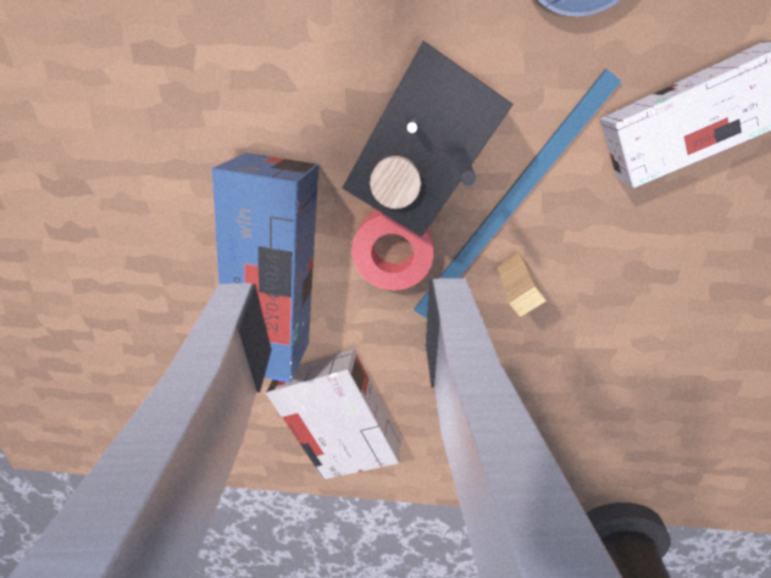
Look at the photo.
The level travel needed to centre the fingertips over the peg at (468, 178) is 4.1 centimetres.
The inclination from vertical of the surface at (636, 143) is 90°.
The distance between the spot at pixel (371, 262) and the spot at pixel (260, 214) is 8.9 centimetres.
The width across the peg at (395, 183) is 2.8 centimetres.
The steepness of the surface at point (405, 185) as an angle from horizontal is 0°.
